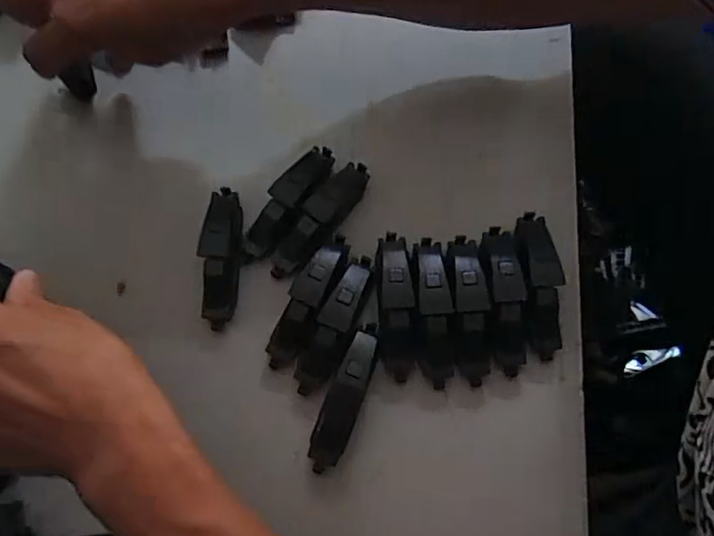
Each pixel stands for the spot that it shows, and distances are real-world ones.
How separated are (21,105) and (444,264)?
28.9 centimetres

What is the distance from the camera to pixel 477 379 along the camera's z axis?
31.8cm

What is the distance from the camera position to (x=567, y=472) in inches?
12.12

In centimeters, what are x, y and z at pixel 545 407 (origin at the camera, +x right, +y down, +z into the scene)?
(10.3, 7.6, 31.9)

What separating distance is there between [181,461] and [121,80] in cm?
25.1

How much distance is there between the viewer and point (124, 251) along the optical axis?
34.1cm

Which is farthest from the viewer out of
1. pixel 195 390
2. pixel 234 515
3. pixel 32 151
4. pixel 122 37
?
pixel 32 151

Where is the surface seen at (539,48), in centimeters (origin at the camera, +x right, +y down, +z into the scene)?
(11.7, -14.1, 37.8)

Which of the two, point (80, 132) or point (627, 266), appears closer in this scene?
point (80, 132)

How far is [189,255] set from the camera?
0.343 m

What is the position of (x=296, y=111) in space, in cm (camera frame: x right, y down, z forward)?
(-3.9, -10.2, 37.5)

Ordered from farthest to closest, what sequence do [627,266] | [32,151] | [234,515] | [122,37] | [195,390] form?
[627,266] → [32,151] → [195,390] → [122,37] → [234,515]

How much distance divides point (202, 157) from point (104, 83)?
0.265ft

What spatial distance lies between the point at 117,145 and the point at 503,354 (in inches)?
10.37

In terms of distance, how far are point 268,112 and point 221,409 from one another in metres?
0.190

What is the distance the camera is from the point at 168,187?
348mm

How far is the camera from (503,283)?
312mm

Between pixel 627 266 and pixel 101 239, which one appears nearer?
pixel 101 239

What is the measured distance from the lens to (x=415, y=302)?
0.312 metres

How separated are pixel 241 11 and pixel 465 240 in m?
0.173

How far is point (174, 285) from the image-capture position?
1.118ft

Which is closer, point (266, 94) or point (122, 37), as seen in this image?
point (122, 37)

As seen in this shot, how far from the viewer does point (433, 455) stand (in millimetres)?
313
